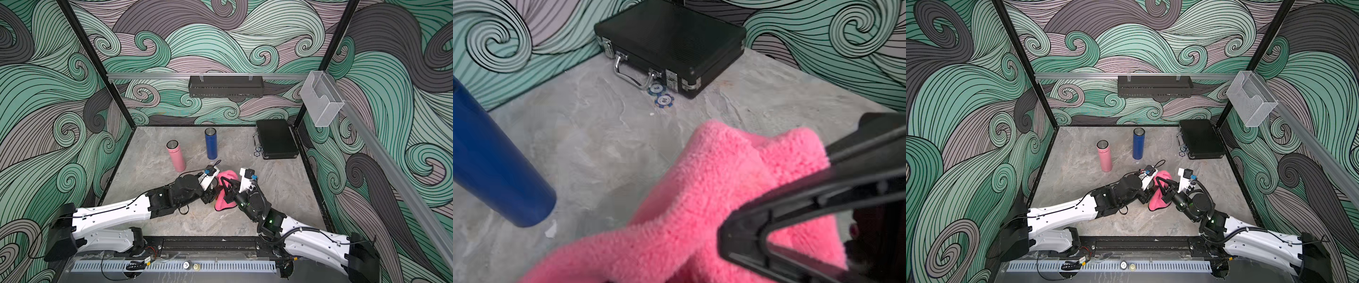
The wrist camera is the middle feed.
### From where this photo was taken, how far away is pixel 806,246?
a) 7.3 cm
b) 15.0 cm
a

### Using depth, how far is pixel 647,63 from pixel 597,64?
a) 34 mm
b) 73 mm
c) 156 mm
c

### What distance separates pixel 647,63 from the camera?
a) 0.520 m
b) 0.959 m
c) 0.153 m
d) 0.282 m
a

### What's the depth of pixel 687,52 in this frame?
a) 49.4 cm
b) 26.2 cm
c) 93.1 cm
a

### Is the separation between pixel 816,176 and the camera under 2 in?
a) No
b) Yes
a

